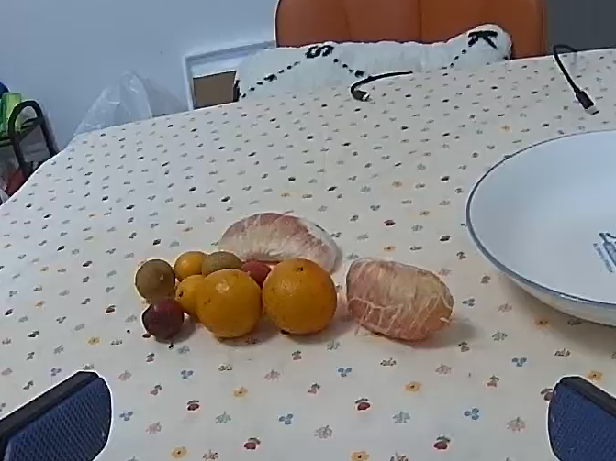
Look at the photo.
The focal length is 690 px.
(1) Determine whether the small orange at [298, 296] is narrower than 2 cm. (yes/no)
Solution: No
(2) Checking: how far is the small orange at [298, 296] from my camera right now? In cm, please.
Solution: 35.9
